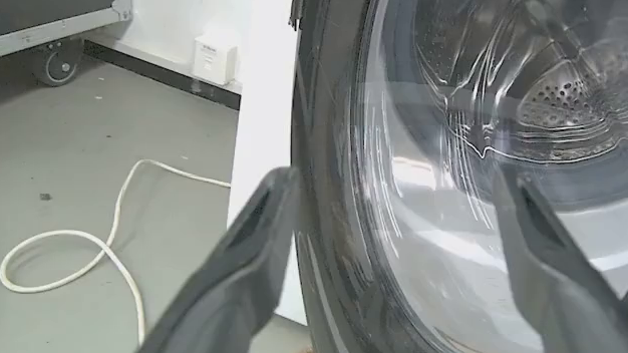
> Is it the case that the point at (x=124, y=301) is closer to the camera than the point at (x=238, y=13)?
Yes
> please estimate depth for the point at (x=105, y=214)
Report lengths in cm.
88.8 cm
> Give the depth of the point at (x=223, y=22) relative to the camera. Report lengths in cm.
118.8 cm
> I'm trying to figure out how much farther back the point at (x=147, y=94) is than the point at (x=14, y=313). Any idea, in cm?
56.8 cm
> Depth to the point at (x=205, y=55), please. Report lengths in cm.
122.8 cm
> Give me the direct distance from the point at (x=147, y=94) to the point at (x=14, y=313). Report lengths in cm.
68.1 cm
